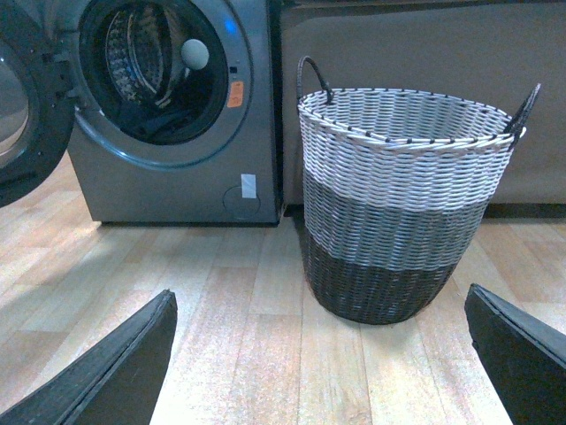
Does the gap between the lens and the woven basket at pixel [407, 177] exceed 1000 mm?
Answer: No.
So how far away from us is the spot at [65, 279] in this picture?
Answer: ~945 mm.
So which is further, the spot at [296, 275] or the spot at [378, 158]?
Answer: The spot at [296, 275].
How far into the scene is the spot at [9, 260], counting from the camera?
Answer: ~1018 mm.
